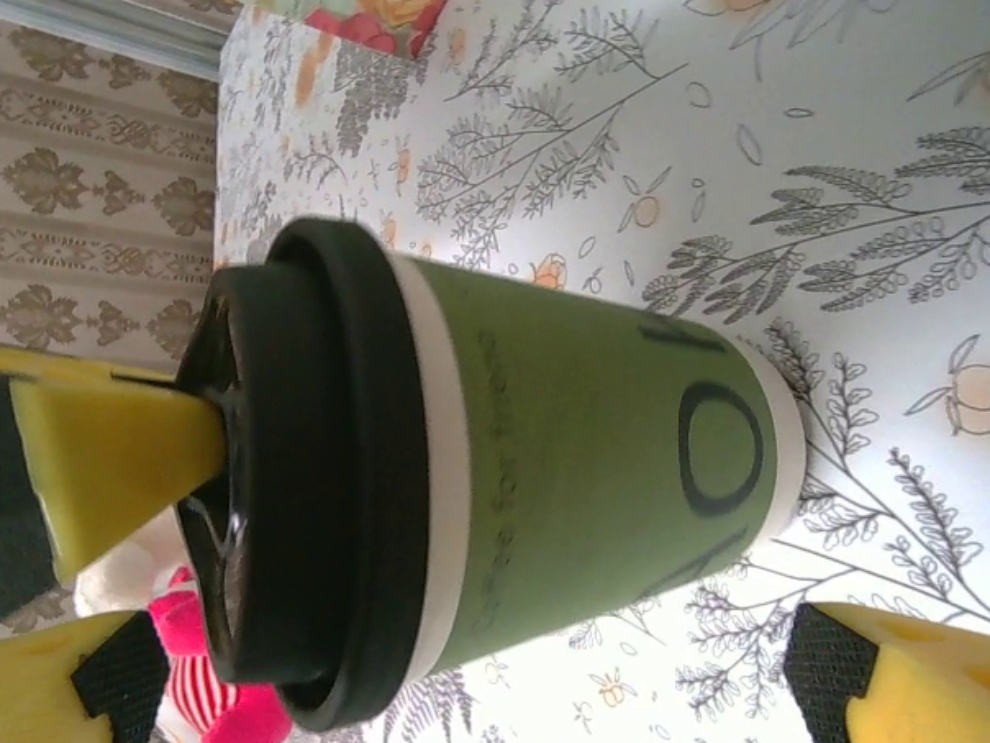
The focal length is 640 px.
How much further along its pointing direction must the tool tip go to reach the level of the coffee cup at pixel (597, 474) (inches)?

0.7in

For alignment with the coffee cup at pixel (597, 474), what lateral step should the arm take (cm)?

right 2.0cm

